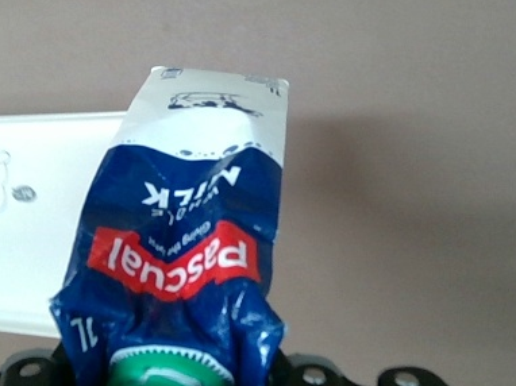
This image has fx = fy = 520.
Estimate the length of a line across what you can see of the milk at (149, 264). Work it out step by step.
Physical size ~ 5.2 cm
Edges: (68, 263), (272, 266)
Size in pixels = sqrt((272 - 68)**2 + (266 - 263)**2) = 204 px
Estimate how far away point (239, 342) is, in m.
0.12
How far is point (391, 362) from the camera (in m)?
0.43
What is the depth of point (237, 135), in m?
0.18
